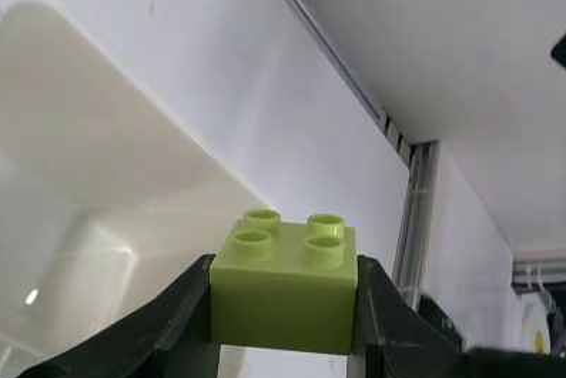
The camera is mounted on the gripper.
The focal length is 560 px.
Planning a pinch grasp on the green brick @ (283,276): how wide is it? No need to be exact.
About 3 cm
The green brick @ (283,276) or the white rectangular plastic tray: which one is nearer the camera?
The green brick
What's the as-the-crow-flies distance from the white rectangular plastic tray @ (26,197) to the green brick @ (283,276)? No need to be exact.
About 18 cm
